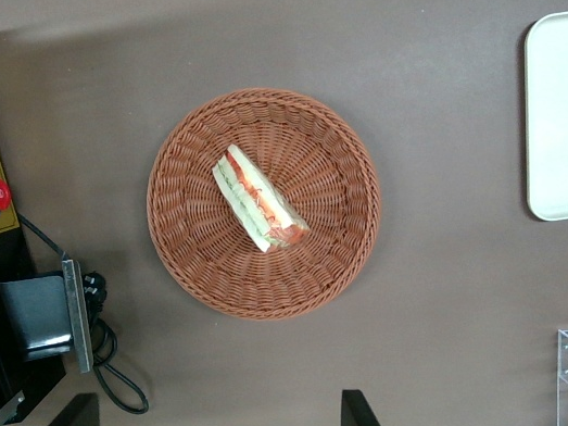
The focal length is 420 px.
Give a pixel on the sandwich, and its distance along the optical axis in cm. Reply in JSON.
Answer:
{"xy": [257, 203], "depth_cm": 47.6}

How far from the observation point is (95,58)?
1.808 ft

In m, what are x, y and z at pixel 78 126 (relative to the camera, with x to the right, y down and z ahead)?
(-0.275, -0.116, 0.565)

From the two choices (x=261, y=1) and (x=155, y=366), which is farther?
(x=155, y=366)

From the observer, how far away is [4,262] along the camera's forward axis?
1.746ft

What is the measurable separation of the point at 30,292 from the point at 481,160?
0.61 m

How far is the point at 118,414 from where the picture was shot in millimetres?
634

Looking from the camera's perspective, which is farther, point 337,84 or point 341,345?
point 341,345

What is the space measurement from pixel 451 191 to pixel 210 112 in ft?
1.11

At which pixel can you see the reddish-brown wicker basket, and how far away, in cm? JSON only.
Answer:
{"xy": [191, 235], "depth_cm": 57.2}

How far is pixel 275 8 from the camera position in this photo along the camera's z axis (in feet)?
1.78

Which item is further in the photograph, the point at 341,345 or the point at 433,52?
the point at 341,345

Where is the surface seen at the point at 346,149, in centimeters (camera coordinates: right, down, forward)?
(7.7, -7.8, 52.3)

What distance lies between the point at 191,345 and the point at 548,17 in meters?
0.65

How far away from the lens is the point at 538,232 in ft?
1.93

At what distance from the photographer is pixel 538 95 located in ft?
1.82

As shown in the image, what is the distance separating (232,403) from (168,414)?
10.1 centimetres

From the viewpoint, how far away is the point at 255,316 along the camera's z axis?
55.2 centimetres

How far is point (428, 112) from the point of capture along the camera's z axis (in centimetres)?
56.2
